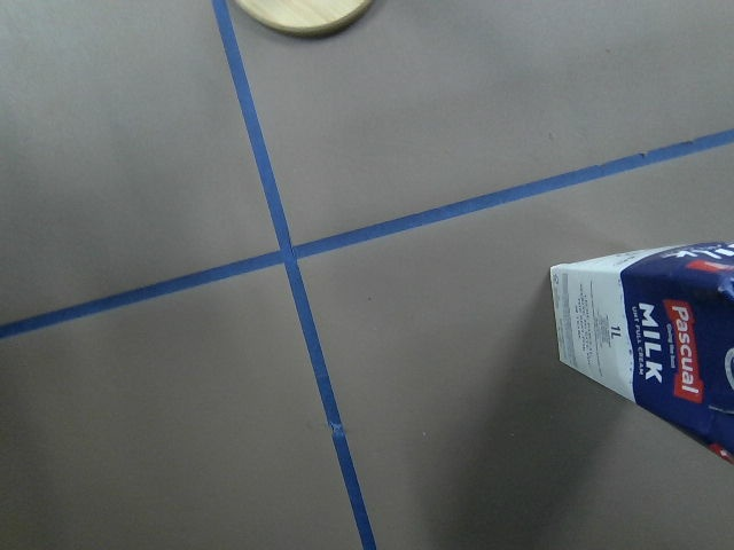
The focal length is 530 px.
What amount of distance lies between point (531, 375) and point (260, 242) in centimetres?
22.0

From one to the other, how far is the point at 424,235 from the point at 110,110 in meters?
0.245

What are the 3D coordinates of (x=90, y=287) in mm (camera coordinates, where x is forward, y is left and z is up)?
(394, 205, -7)

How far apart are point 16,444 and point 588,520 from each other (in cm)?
43.3

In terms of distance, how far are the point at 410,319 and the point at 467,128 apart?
0.469ft

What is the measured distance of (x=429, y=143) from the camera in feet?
1.257

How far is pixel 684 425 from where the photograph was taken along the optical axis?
0.240 meters

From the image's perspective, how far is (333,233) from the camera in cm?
38.8

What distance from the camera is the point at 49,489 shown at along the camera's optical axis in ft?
1.320

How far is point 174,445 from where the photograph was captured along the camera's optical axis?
0.398 metres

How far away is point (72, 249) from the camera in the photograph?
0.392 m

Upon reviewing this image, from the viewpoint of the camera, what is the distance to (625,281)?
0.896 feet

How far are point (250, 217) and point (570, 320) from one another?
23.4cm

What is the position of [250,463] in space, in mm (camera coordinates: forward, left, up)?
(398, 87, -138)

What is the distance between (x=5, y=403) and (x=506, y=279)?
1.265 ft

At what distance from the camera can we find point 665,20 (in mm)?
375

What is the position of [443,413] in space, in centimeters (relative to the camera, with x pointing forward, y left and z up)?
(39.3, -5.6, -10.0)

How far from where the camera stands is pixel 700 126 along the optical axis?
378 mm
